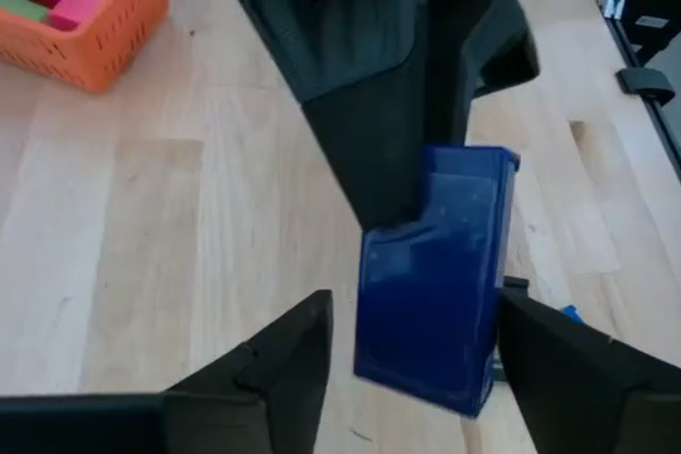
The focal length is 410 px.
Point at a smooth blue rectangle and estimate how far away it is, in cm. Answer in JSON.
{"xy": [439, 273], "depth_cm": 9.0}
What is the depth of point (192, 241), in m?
0.227
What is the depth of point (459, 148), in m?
0.088
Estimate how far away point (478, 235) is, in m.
0.087
